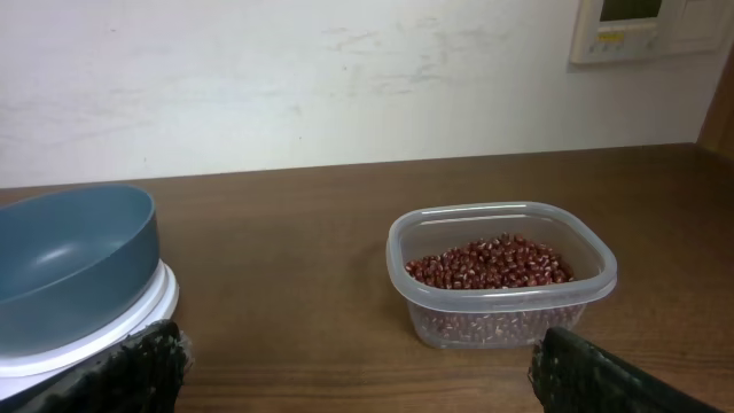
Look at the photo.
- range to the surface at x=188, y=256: 16.6 in
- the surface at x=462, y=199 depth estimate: 19.8 in
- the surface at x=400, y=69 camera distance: 21.8 in
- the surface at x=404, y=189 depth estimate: 21.1 in
